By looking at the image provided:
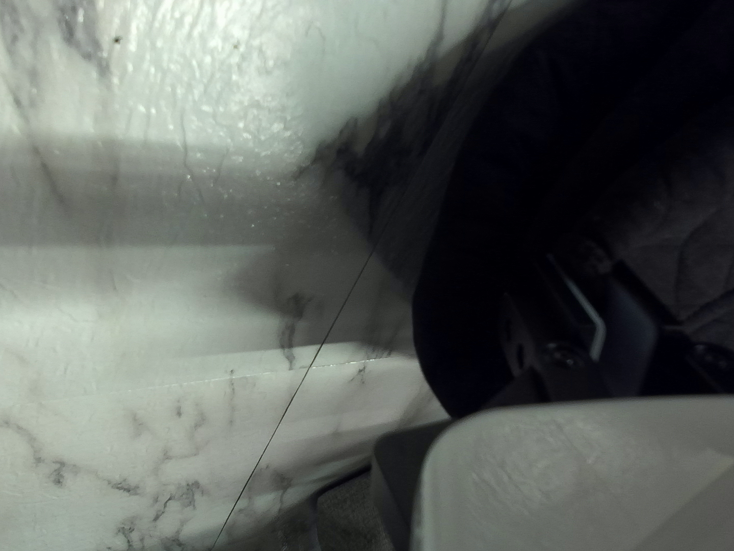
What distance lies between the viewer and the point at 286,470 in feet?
1.405

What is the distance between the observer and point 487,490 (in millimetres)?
69

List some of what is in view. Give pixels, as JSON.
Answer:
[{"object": "sweatshirt", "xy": [732, 204]}]

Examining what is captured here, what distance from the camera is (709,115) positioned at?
160mm

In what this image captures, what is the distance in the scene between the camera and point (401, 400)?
16.20 inches

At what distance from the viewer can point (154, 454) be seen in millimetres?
321

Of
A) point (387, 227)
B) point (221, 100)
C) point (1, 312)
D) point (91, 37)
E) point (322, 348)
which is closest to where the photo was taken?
point (91, 37)

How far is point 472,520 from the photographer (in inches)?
2.60

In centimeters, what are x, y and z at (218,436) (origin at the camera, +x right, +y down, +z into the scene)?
(-9.4, 10.2, 33.7)

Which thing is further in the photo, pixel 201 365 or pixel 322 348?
pixel 322 348

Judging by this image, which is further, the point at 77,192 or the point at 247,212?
the point at 247,212

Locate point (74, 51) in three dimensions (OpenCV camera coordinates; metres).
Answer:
(-0.077, -0.059, 0.139)

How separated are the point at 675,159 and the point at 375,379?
0.805 ft

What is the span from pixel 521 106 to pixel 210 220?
0.116 meters

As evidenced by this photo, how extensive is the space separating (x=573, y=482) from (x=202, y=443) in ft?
1.009

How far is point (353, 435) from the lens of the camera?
0.426 meters

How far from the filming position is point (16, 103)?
14.2 centimetres

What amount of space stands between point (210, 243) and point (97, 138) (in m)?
0.061
